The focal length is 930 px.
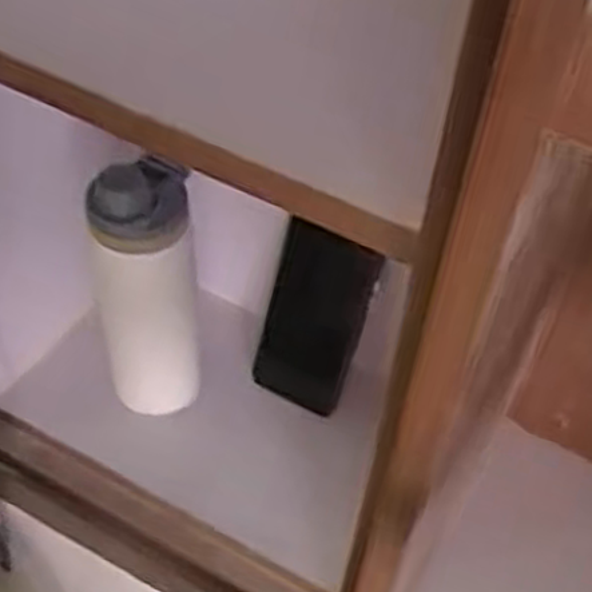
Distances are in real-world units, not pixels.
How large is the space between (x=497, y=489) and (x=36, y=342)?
385 millimetres

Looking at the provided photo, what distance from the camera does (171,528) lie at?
0.69 metres

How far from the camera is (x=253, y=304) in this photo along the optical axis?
0.83m

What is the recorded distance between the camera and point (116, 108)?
444 millimetres

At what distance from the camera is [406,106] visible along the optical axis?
60.6 cm

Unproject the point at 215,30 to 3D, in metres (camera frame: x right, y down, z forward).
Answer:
(-0.053, -0.171, 0.642)

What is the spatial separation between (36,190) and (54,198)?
0.050 feet

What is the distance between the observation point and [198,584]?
2.209 feet

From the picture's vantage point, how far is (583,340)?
2.239 ft

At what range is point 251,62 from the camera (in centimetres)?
63.8

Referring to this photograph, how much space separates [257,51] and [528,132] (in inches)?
14.58

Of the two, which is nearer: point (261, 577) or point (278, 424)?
point (261, 577)

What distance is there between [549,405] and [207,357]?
28.0 centimetres

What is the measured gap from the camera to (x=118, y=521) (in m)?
0.71

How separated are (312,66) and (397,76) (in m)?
0.06

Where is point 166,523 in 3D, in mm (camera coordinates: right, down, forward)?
(-99, 174, 695)

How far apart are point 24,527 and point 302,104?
38.8 cm

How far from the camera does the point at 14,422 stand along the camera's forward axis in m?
0.74

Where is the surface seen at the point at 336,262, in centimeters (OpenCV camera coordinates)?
(3.4, -2.6, 79.9)
